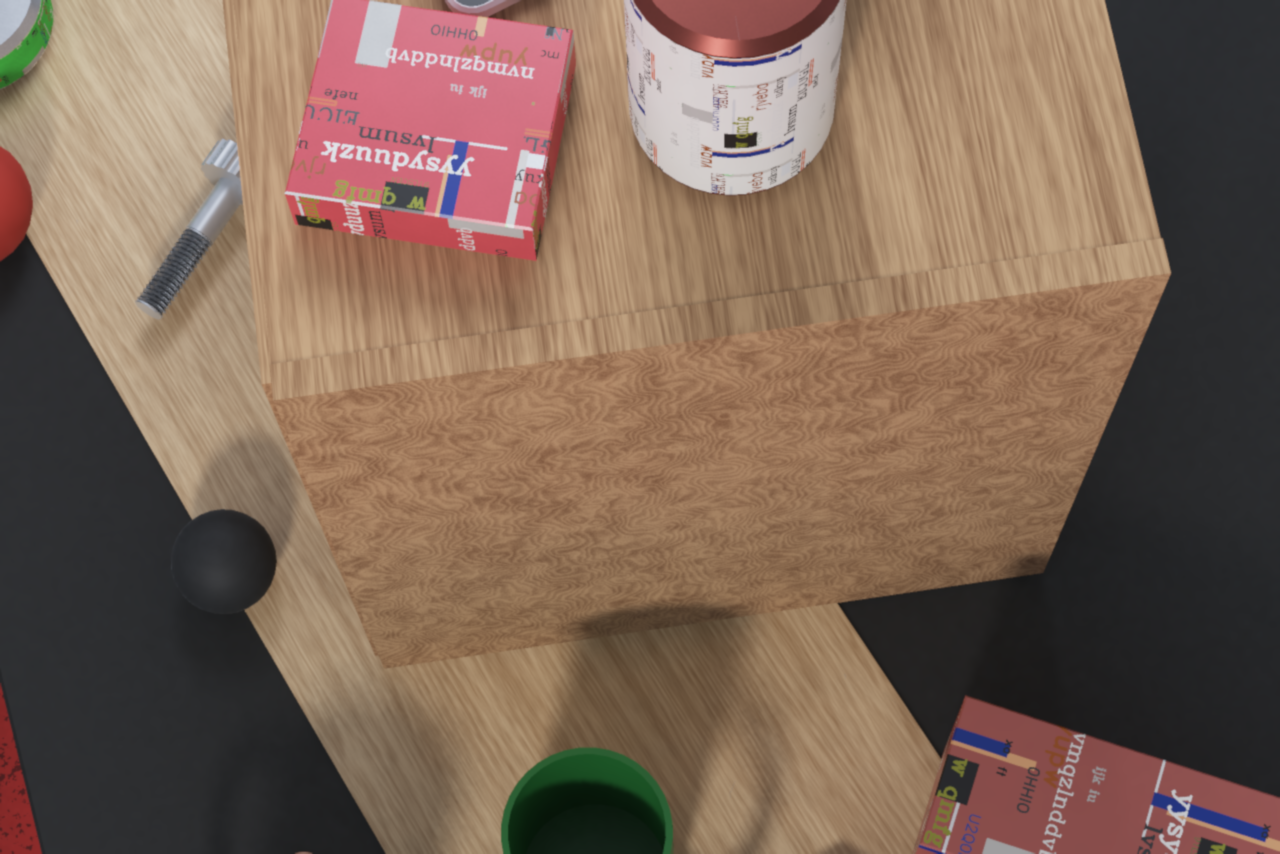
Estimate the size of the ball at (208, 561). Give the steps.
Physical span ≈ 4.8 cm
Endpoints: (171, 561), (276, 561)
Apparent span = 276 - 171 = 105 px
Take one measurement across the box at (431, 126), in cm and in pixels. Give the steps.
Physical span ≈ 9.0 cm
Endpoints: (305, 108), (559, 146)
Apparent span = sqrt((559 - 305)^2 + (146 - 108)^2) = 257 px
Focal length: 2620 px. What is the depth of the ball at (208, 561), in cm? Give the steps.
Distance from the camera = focal length * physical span / apparent span = 2620 * 4.8 / 105 = 119.8 cm
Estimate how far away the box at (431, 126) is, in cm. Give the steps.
Distance from the camera = focal length * physical span / apparent span = 2620 * 9.0 / 257 = 91.8 cm
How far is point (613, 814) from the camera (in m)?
1.21
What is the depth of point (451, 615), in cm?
117.8
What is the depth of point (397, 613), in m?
1.16
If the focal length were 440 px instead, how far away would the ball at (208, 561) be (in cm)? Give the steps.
Distance from the camera = focal length * physical span / apparent span = 440 * 4.8 / 105 = 20.1 cm
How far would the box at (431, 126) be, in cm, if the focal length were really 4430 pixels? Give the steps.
Distance from the camera = focal length * physical span / apparent span = 4430 * 9.0 / 257 = 155.1 cm
